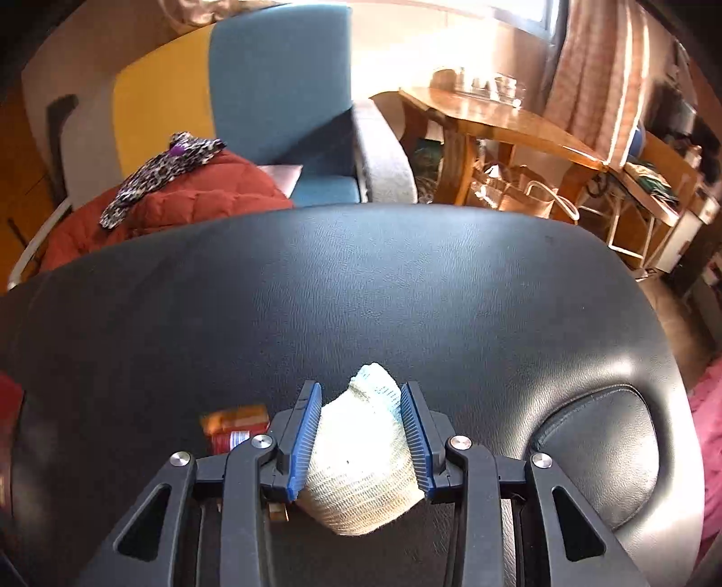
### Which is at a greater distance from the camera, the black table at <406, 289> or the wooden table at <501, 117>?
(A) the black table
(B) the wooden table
(B) the wooden table

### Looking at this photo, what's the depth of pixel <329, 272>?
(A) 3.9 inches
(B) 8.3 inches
(B) 8.3 inches

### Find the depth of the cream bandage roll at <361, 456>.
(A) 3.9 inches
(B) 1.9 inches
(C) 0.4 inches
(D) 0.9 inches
(A) 3.9 inches

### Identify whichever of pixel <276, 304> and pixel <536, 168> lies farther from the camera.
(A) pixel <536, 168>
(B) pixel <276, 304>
(A) pixel <536, 168>

